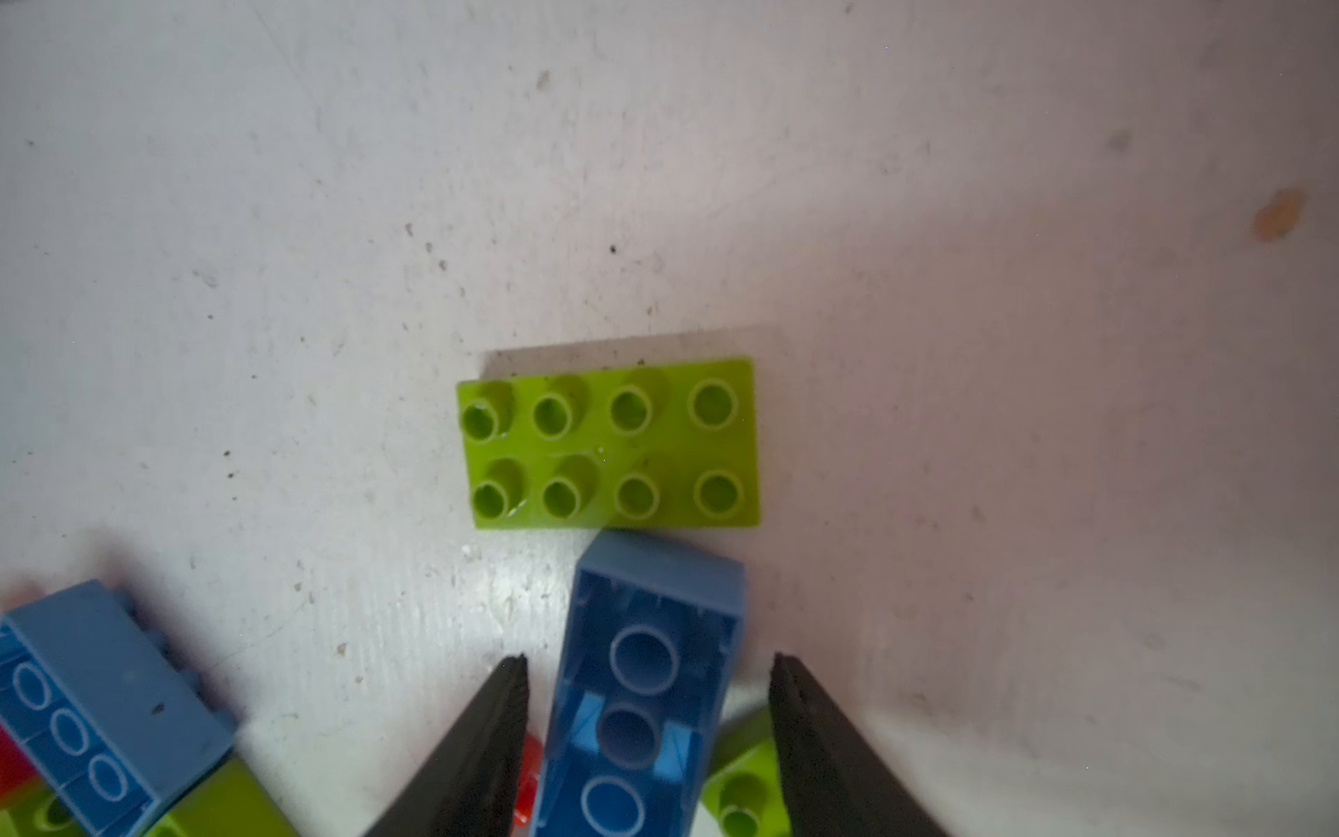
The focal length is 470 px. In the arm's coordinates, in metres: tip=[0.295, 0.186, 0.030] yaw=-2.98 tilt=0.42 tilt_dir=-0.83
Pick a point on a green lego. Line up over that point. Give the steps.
Green lego: pixel (741, 792)
Going straight down, the gripper lands at: (638, 684)
Offset right in the image: about 0.021 m
Offset up in the image: about -0.027 m
Image right, in the arm's axes = (cos(yaw), sin(yaw)) = (cos(-2.98), sin(-2.98)) = (-0.987, -0.161)
Image up, in the arm's axes = (-sin(yaw), cos(yaw)) = (0.161, -0.987)
Move = offset right * image right + offset up * image up = 0.021 * (-0.987, -0.161) + (-0.027) * (0.161, -0.987) = (-0.025, 0.023) m
Goal = tip + move = (0.295, 0.186) + (-0.025, 0.023) = (0.270, 0.209) m
Length of the move = sqrt((-0.025)^2 + 0.023^2) = 0.034 m
Lined up to begin with (within 0.02 m)? 0.034 >= 0.02, so no
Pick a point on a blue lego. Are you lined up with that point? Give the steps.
Blue lego: pixel (657, 597)
Going straight down, the gripper lands at: (638, 684)
Offset right in the image: about 0.004 m
Offset up in the image: about 0.019 m
Image right, in the arm's axes = (cos(yaw), sin(yaw)) = (cos(-2.98), sin(-2.98)) = (-0.987, -0.161)
Image up, in the arm's axes = (-sin(yaw), cos(yaw)) = (0.161, -0.987)
Move = offset right * image right + offset up * image up = 0.004 * (-0.987, -0.161) + 0.019 * (0.161, -0.987) = (-0.001, -0.019) m
Goal = tip + move = (0.295, 0.186) + (-0.001, -0.019) = (0.294, 0.167) m
Length of the move = sqrt((-0.001)^2 + (-0.019)^2) = 0.019 m
Lined up (within 0.02 m)? 0.019 < 0.02, so yes
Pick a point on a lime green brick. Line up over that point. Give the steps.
Lime green brick: pixel (630, 448)
Going straight down, the gripper lands at: (638, 684)
Offset right in the image: about -0.003 m
Offset up in the image: about 0.044 m
Image right, in the arm's axes = (cos(yaw), sin(yaw)) = (cos(-2.98), sin(-2.98)) = (-0.987, -0.161)
Image up, in the arm's axes = (-sin(yaw), cos(yaw)) = (0.161, -0.987)
Move = offset right * image right + offset up * image up = -0.003 * (-0.987, -0.161) + 0.044 * (0.161, -0.987) = (0.010, -0.043) m
Goal = tip + move = (0.295, 0.186) + (0.010, -0.043) = (0.305, 0.143) m
Length of the move = sqrt(0.010^2 + (-0.043)^2) = 0.044 m
Lined up to begin with (within 0.02 m)? 0.044 >= 0.02, so no
